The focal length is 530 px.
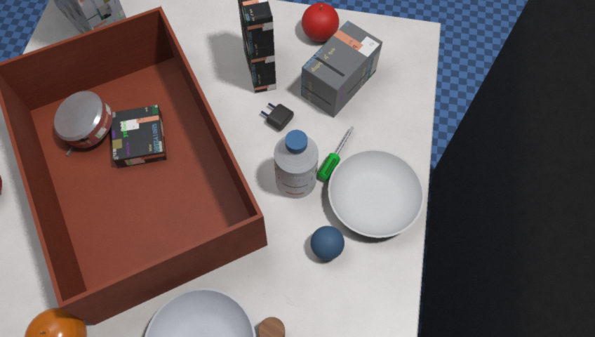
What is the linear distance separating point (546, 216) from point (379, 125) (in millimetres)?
295

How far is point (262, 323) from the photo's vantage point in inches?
27.40

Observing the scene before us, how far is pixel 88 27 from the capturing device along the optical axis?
0.83 meters

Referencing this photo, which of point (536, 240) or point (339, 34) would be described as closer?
point (536, 240)

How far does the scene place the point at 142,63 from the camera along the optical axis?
89.2 centimetres

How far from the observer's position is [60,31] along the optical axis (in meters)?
0.94

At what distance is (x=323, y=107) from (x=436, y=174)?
2.193 feet

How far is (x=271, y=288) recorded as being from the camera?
747 mm

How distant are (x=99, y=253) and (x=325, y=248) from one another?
0.33 metres

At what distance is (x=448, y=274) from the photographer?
1132 mm

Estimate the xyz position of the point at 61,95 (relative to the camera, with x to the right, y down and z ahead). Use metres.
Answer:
(-0.386, -0.120, 0.868)

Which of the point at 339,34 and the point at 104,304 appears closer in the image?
the point at 104,304

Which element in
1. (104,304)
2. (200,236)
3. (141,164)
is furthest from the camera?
(141,164)

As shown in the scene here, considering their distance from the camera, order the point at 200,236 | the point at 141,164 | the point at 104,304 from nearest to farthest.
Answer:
1. the point at 104,304
2. the point at 200,236
3. the point at 141,164

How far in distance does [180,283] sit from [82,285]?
0.13 m

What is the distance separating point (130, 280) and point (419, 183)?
42.5 centimetres

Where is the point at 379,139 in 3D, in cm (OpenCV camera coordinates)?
(13.1, -4.7, 85.2)

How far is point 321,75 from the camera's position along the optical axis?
2.650 ft

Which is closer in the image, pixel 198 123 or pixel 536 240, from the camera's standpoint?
pixel 536 240

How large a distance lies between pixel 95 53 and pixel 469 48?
1237mm

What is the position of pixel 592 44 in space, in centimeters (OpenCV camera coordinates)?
(34.6, -14.5, 62.2)

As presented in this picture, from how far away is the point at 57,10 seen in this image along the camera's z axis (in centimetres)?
96.2

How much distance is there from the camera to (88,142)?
0.81 meters
